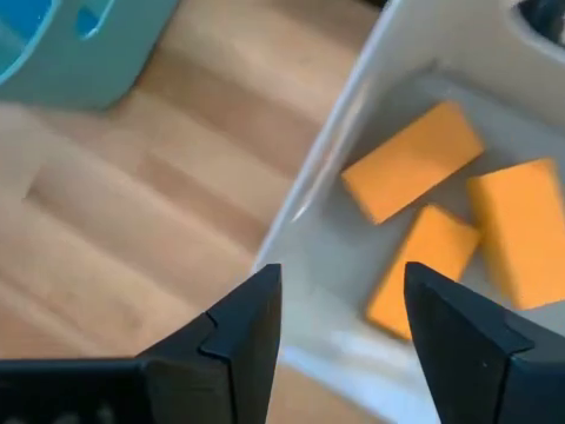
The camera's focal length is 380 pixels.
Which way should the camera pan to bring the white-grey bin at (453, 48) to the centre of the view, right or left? Right
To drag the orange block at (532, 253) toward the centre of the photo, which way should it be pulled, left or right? Left
